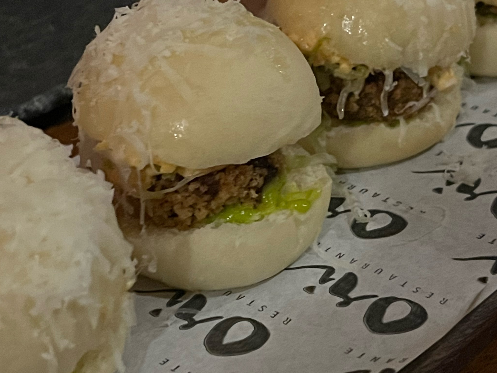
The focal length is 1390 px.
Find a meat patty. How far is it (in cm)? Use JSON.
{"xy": [208, 192], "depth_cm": 33.9}
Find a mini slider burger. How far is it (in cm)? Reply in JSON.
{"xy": [202, 140], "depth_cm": 32.5}
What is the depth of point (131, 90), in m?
0.33
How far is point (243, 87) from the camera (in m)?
0.33
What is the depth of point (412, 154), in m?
0.39
